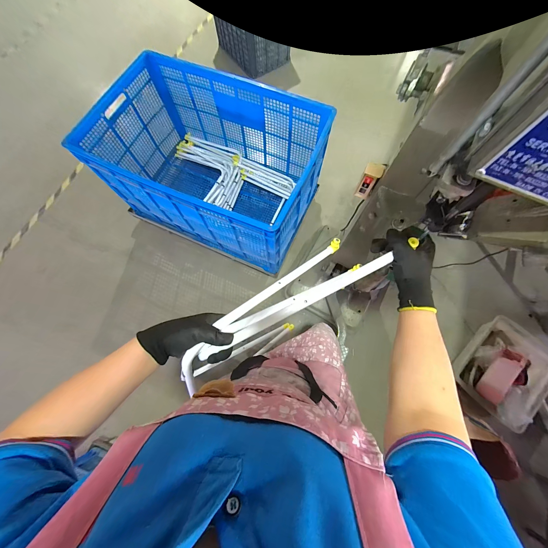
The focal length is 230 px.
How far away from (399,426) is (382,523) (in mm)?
161

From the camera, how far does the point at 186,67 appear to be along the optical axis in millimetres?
1146

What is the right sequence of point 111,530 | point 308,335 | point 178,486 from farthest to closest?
point 308,335
point 178,486
point 111,530

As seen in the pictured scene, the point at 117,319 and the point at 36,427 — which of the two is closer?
the point at 36,427

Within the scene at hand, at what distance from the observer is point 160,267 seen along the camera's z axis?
1465mm

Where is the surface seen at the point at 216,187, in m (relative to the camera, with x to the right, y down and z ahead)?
(-0.350, -0.527, 1.410)

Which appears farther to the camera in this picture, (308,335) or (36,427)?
(308,335)

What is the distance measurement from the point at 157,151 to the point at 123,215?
460mm

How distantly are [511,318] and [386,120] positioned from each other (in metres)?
1.399

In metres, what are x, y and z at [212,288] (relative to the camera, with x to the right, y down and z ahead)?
(-0.382, 0.093, 1.440)

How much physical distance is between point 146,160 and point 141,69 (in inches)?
17.58

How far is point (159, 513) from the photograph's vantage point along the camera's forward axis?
0.506 ft

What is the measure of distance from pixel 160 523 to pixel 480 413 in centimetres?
160.0

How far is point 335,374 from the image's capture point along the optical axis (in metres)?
0.580

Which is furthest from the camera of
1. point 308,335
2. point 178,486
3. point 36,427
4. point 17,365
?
point 17,365

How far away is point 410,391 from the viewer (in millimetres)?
299

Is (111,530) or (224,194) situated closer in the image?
(111,530)

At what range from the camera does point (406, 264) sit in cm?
36.8

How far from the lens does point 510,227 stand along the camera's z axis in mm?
243

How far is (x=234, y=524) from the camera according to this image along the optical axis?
15.4cm

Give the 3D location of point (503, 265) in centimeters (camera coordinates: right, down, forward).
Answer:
(148.6, -5.8, 150.5)

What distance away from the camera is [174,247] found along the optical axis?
4.887 feet

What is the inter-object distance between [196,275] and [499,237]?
1.404 metres
